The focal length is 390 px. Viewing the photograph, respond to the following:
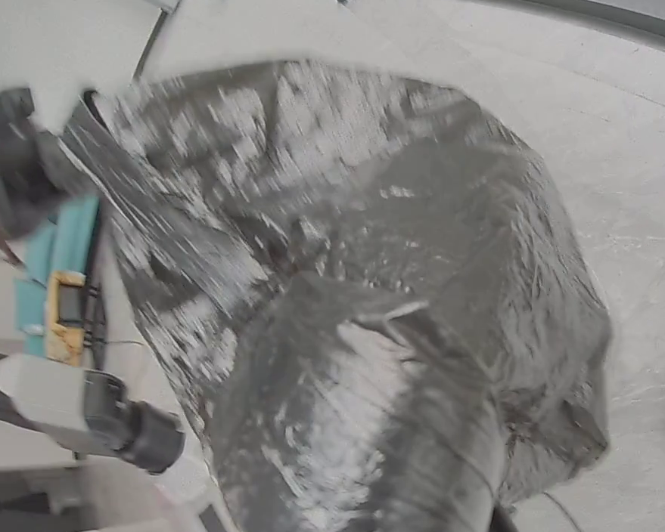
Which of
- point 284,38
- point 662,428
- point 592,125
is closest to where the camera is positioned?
point 662,428

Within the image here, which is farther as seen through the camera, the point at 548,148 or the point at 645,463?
the point at 548,148

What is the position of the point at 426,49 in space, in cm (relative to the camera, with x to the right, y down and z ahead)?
(19.7, -51.4, 83.6)

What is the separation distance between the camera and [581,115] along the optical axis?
53.9cm

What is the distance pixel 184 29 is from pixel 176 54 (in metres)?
0.232

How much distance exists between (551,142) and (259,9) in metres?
1.596

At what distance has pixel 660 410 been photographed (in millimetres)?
400

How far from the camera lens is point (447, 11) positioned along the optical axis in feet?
2.649

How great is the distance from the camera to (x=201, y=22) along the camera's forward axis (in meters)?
2.296

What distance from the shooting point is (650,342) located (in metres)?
0.429

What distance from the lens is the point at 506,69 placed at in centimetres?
66.6

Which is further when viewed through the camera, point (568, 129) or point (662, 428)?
point (568, 129)

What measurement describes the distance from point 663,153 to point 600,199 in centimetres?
12.4

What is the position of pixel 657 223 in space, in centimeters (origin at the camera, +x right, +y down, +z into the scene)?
(45.8, -6.7, 43.1)

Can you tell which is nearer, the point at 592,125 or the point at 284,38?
the point at 592,125

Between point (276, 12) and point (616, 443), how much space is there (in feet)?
5.922

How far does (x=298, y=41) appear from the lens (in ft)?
4.237

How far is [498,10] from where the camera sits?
0.699 metres

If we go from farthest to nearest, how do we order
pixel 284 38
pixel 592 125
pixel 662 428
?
pixel 284 38, pixel 592 125, pixel 662 428

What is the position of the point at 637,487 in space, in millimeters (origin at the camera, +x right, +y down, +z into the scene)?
(422, 332, 400)

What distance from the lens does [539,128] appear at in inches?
23.54

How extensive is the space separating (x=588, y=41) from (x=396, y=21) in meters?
0.542

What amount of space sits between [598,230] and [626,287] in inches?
3.85
